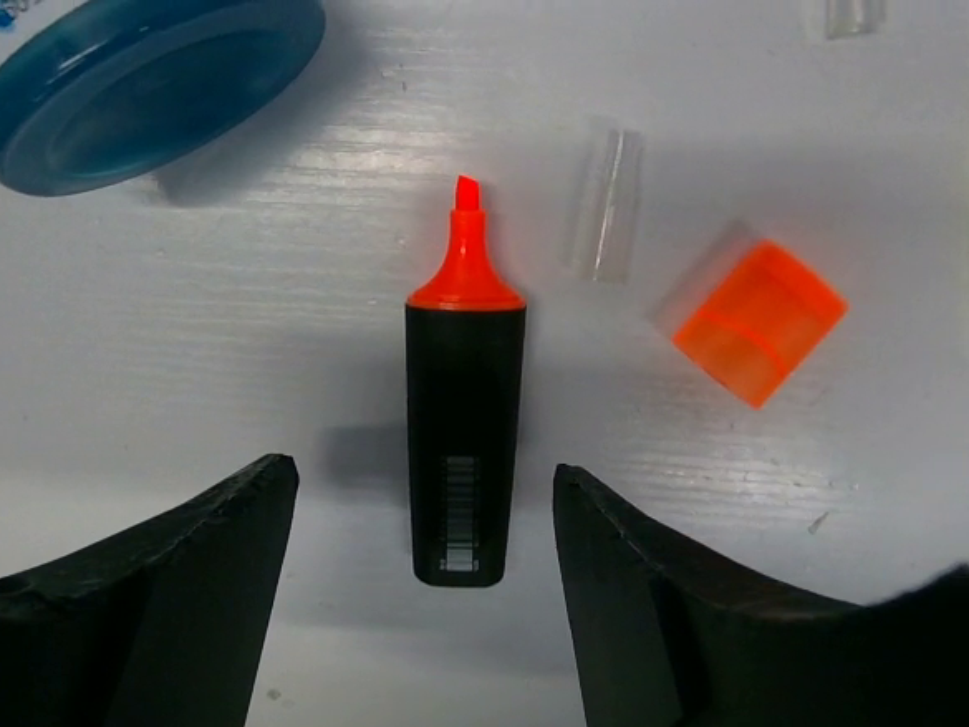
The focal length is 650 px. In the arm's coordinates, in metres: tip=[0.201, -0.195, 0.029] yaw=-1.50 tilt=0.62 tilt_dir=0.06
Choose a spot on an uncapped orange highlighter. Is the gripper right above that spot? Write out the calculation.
Uncapped orange highlighter: pixel (466, 416)
Going straight down, the gripper lands at: (420, 467)
Offset right in the image ≈ 0.011 m
Offset up in the image ≈ 0.013 m
Image right, in the arm's axes = (cos(yaw), sin(yaw)) = (cos(-1.50), sin(-1.50)) = (0.071, -0.997)
Image up, in the arm's axes = (-sin(yaw), cos(yaw)) = (0.997, 0.071)
Move = offset right × image right + offset up × image up = 0.011 × (0.071, -0.997) + 0.013 × (0.997, 0.071) = (0.014, -0.010) m
New position = tip + move = (0.201, -0.195) + (0.014, -0.010) = (0.215, -0.205) m
Length of the move = √(0.014² + (-0.010)²) = 0.017 m
Lined up (within 0.02 m)? 0.017 < 0.02, so yes
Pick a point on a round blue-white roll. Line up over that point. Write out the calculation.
Round blue-white roll: pixel (146, 75)
Going straight down, the gripper lands at: (420, 467)
Offset right in the image ≈ -0.043 m
Offset up in the image ≈ 0.078 m
Image right, in the arm's axes = (cos(yaw), sin(yaw)) = (cos(-1.50), sin(-1.50)) = (0.071, -0.997)
Image up, in the arm's axes = (-sin(yaw), cos(yaw)) = (0.997, 0.071)
Move = offset right × image right + offset up × image up = -0.043 × (0.071, -0.997) + 0.078 × (0.997, 0.071) = (0.075, 0.048) m
New position = tip + move = (0.201, -0.195) + (0.075, 0.048) = (0.276, -0.147) m
Length of the move = √(0.075² + 0.048²) = 0.089 m
Lined up to begin with (within 0.02 m)? 0.089 ≥ 0.02, so no
